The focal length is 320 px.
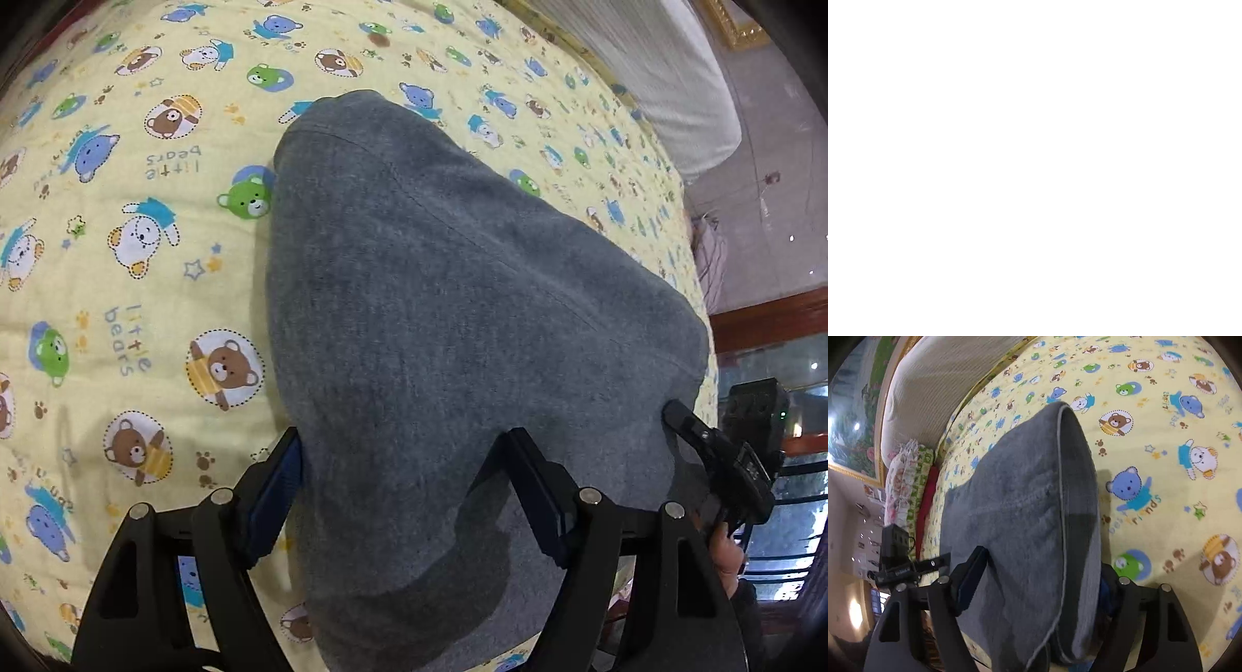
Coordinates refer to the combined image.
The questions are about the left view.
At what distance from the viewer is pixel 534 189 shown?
193 millimetres

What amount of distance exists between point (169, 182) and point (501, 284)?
15.1 cm

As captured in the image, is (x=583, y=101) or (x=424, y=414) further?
(x=583, y=101)

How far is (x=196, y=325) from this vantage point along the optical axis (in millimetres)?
106

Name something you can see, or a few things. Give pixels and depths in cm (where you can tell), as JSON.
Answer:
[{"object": "grey pants", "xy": [440, 310], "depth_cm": 11.1}, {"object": "yellow bear-print bedspread", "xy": [130, 259]}]

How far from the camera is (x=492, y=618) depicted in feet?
0.333

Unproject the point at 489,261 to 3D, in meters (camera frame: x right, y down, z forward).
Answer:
(0.033, -0.035, 0.121)

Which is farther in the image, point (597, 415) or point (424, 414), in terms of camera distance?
point (597, 415)

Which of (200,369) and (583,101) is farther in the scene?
(583,101)

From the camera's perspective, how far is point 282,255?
0.104 m

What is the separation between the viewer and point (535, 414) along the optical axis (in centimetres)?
12.1

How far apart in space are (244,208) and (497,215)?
0.367 ft

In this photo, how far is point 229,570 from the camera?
0.151 feet

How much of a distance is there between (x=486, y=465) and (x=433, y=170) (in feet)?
0.394

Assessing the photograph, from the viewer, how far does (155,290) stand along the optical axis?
0.317ft

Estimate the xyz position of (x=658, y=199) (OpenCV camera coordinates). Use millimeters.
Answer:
(411, -246, 362)

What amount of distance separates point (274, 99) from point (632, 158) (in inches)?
19.65

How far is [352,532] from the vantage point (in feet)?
0.319
